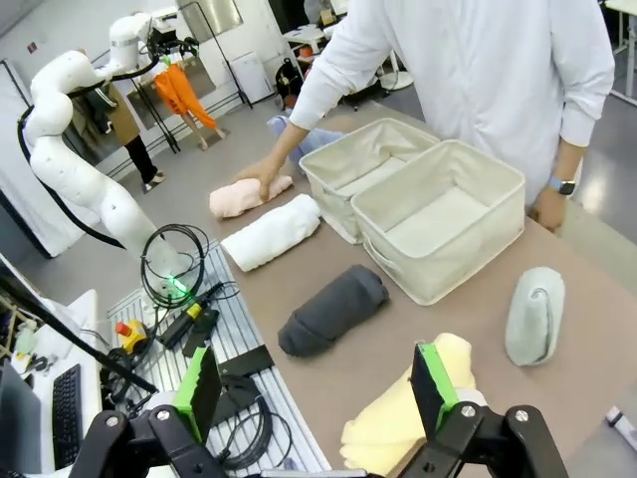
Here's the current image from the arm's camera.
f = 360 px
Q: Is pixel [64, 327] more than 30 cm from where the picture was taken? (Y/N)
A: Y
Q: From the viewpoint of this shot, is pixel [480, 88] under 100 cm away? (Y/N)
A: Y
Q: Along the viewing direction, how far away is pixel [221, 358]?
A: 88.1 cm
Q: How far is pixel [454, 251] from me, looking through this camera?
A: 56.3 cm
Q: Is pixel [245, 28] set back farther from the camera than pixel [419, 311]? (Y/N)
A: Y
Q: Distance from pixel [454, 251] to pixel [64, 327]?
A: 73.1 cm
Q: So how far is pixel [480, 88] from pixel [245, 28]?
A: 387.2 cm
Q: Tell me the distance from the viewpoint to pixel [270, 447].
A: 68.4 cm
